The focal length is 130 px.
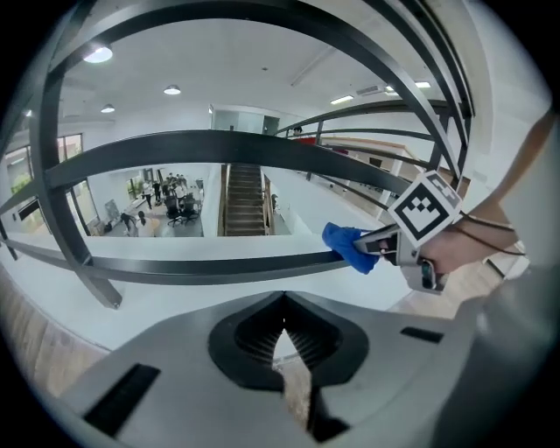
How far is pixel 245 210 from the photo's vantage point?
14.022 ft

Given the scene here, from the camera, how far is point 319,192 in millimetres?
1474

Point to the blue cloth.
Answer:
(347, 247)

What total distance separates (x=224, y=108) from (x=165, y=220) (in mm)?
6139

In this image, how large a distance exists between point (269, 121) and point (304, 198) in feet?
22.758

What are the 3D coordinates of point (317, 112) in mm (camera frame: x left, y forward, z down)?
(-1584, 4801, -5095)

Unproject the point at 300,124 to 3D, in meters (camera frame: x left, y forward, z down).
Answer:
(-0.318, 1.956, -1.739)

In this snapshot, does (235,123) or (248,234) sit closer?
(248,234)

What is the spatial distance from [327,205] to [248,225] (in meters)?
3.189

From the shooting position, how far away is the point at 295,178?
83.13 inches

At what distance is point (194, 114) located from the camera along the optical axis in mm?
4086

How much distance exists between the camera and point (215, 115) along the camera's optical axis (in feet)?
17.010

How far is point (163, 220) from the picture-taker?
192.62 inches

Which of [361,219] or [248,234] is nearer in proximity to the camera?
[361,219]

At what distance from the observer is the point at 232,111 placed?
5336mm

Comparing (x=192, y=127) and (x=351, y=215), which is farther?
(x=192, y=127)

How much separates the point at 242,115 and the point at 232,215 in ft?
18.628

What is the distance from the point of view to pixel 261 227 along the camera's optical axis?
13.732 ft
